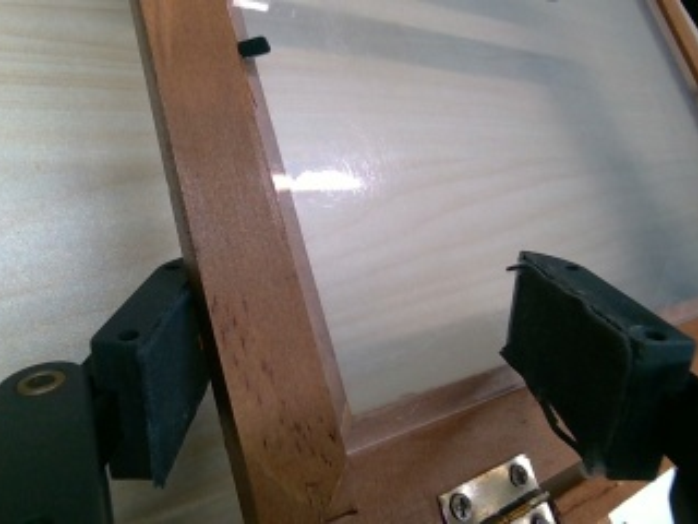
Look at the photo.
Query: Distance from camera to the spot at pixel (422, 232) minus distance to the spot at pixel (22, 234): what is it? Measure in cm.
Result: 6.7 cm.
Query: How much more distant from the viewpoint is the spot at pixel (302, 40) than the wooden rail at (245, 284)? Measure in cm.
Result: 10.6 cm.
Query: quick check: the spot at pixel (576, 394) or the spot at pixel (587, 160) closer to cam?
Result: The spot at pixel (576, 394).
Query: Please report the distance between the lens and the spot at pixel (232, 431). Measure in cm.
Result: 6.9 cm.
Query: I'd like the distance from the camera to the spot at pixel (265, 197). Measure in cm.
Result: 8.1 cm.
